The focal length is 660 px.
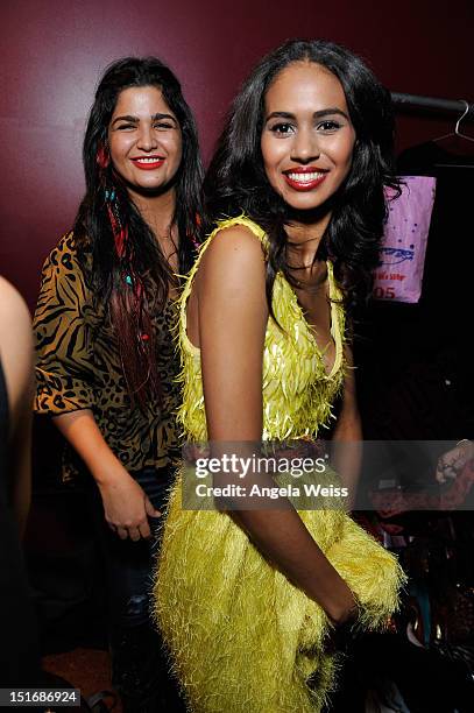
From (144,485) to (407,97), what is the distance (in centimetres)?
145

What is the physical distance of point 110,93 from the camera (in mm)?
1776

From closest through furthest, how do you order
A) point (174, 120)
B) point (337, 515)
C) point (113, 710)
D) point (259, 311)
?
point (259, 311) → point (337, 515) → point (174, 120) → point (113, 710)

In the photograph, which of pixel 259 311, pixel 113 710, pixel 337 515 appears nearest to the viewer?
pixel 259 311

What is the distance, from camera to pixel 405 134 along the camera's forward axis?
9.16 ft

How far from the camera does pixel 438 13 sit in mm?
2715

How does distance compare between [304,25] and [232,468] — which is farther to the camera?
[304,25]

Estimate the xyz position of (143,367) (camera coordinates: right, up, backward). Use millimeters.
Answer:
(-239, -28, -1699)

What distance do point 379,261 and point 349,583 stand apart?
0.76 metres

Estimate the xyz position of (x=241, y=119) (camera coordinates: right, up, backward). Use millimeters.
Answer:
(9, 471, -1317)

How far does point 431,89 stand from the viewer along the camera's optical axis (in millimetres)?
2764

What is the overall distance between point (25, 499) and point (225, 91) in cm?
205

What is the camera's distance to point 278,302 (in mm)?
1199

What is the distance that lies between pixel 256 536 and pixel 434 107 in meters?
1.64

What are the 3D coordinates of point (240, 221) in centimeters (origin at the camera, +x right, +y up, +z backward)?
(1, 24, -119)

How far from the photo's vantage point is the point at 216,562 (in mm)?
1288

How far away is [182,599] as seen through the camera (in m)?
1.34

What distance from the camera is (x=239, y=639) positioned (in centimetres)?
126

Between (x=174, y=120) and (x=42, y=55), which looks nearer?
(x=174, y=120)

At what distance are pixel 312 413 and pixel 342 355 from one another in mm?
170

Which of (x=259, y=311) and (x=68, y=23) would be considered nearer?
(x=259, y=311)

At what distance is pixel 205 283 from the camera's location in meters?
1.14

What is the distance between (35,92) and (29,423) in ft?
6.18
